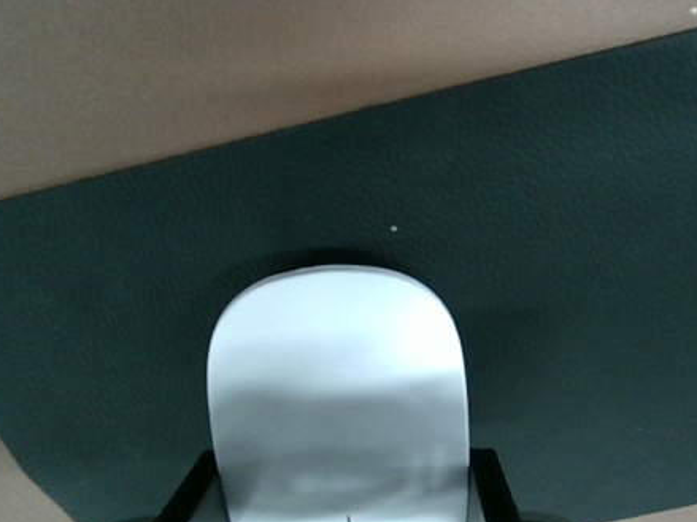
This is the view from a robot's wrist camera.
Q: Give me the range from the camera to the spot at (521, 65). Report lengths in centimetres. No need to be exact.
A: Around 12 centimeters
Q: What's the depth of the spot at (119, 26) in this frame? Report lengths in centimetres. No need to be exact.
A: Around 12 centimeters
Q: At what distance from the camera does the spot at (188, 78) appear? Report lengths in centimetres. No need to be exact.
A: Around 12 centimeters
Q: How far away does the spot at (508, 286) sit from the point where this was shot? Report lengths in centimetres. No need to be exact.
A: Around 15 centimeters
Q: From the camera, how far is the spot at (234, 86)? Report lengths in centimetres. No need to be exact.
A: Around 12 centimeters
